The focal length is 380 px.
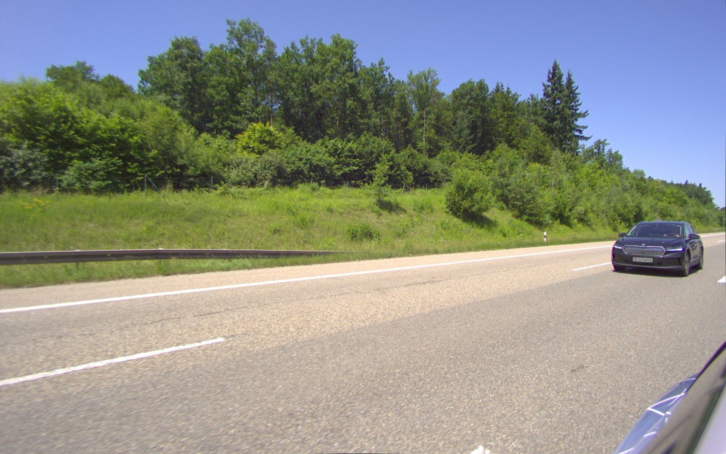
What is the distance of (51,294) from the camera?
25.5 ft

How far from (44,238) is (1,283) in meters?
4.69

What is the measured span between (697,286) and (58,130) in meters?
27.2

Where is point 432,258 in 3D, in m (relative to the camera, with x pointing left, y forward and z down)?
(-3.17, 16.01, 1.47)

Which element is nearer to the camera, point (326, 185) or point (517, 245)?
point (517, 245)

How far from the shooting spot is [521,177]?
122 feet

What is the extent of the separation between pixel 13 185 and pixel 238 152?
52.1 ft

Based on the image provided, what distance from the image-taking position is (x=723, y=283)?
9.21 meters

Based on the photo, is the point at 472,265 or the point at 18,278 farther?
the point at 472,265

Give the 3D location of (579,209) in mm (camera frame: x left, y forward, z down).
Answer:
(-26098, 44180, -1491)

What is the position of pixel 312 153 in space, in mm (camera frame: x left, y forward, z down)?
(3802, 31403, -5534)

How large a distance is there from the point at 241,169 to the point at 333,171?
8977 millimetres

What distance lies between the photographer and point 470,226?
29.6 metres

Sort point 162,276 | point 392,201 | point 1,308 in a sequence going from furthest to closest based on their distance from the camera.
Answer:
point 392,201 → point 162,276 → point 1,308

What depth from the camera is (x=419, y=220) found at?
25993 mm

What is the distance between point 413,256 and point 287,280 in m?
8.54

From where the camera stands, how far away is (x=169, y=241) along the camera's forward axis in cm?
1490

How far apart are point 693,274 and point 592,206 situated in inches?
1685

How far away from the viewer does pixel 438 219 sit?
28.1 meters

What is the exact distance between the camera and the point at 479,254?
18.2 metres

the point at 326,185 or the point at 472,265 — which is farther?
the point at 326,185

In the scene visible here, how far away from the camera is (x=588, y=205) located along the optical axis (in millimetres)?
45466

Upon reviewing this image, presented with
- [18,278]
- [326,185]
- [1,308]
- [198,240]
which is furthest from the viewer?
[326,185]
